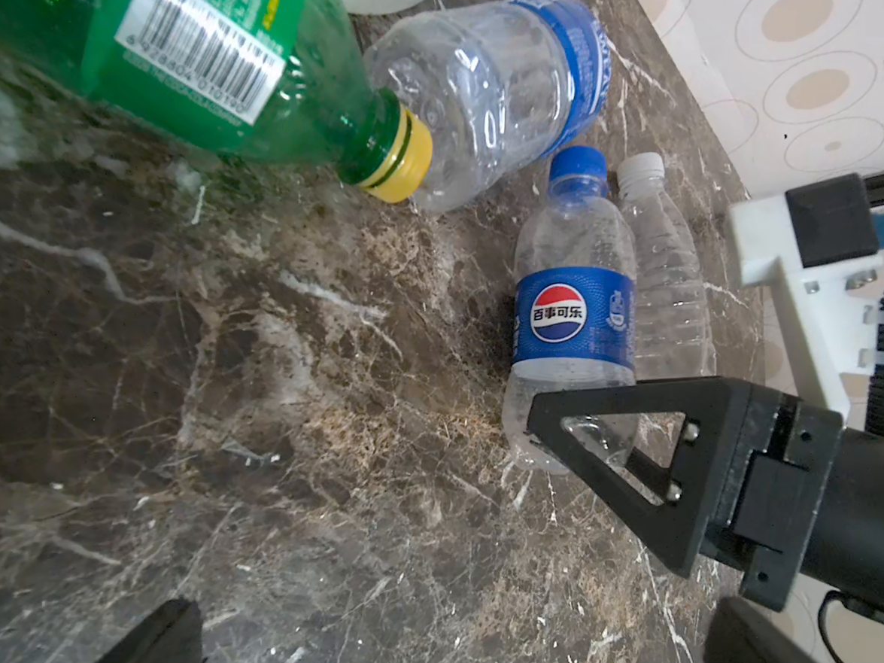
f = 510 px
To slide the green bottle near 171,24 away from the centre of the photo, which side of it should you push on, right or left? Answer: right
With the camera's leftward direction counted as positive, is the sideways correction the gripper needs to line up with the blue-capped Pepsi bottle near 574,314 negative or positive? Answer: negative
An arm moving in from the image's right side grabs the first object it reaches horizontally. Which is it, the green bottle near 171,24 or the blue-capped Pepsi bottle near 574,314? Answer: the blue-capped Pepsi bottle
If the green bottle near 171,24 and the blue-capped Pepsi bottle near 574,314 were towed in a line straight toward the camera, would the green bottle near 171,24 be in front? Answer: yes
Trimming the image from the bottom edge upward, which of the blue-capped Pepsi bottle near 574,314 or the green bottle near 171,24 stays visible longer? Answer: the green bottle
